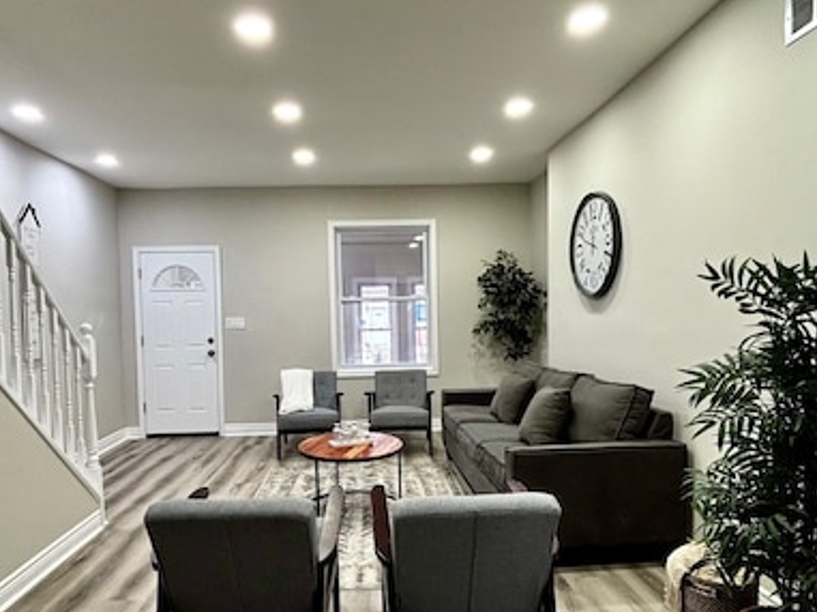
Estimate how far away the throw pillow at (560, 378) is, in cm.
419.3
